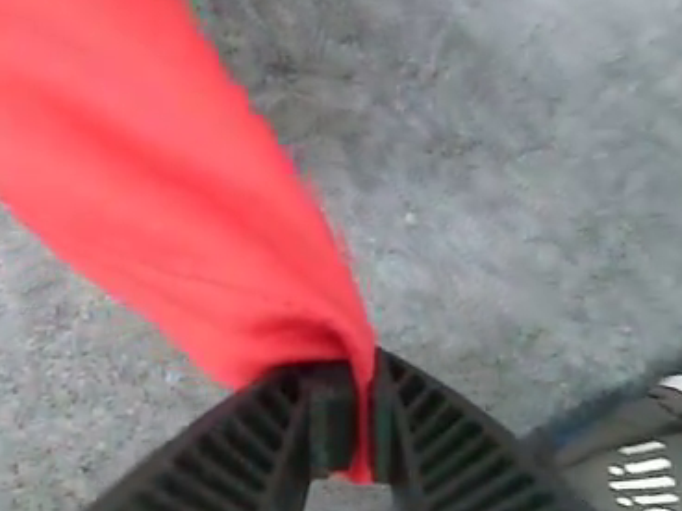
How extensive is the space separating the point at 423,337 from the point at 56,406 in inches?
4.45

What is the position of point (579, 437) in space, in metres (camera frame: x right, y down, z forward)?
(0.078, 0.060, 0.269)

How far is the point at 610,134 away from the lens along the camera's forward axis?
0.266 metres

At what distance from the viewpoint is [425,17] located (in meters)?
0.247

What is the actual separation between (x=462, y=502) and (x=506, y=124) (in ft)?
0.592

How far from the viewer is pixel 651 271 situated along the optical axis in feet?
0.922

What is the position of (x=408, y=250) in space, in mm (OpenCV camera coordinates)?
(21, -1, 264)

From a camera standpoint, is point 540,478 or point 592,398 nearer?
point 540,478

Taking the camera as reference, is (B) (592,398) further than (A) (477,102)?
Yes

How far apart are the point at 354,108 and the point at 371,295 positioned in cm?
5.9

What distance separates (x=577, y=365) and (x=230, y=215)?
18.2 cm

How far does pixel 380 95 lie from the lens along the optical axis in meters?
0.250

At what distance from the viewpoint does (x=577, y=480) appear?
0.261m

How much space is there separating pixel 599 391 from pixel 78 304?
0.174 m

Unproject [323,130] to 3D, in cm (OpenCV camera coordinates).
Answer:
(-0.5, -3.7, 25.0)

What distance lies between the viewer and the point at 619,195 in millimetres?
272

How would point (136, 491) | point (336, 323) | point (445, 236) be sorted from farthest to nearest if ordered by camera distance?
point (445, 236) → point (336, 323) → point (136, 491)

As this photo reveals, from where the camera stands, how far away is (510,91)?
257mm

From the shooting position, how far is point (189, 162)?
0.138 meters

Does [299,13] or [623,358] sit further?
[623,358]

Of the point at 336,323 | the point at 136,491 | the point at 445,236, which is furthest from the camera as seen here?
the point at 445,236

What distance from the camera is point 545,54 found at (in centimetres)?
25.6

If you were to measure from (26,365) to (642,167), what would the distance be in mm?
202
